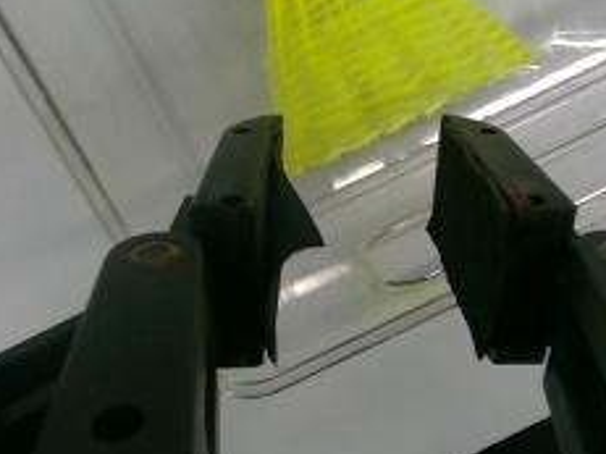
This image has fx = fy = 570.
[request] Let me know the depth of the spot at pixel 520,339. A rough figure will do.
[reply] It's roughly 3 in from the lens.
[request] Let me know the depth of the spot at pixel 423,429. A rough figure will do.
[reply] It's roughly 8 in from the lens.
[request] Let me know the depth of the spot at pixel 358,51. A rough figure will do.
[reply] It's roughly 4 in from the lens.
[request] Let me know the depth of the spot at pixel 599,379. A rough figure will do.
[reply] It's roughly 3 in from the lens.
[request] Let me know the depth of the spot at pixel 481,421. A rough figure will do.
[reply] It's roughly 8 in from the lens.
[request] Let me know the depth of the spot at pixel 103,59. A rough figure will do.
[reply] It's roughly 6 in from the lens.
